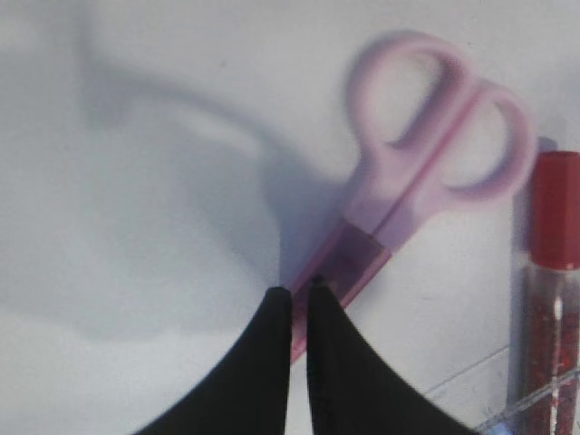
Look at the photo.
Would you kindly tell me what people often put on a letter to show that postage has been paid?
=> A postage stamp
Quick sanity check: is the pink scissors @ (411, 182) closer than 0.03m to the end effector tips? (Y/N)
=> N.
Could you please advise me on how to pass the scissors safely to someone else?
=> Closed, with the handles towards them
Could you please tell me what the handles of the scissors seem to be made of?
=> The handles seem to be made of plastic.
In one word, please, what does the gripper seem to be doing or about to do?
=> Grasping
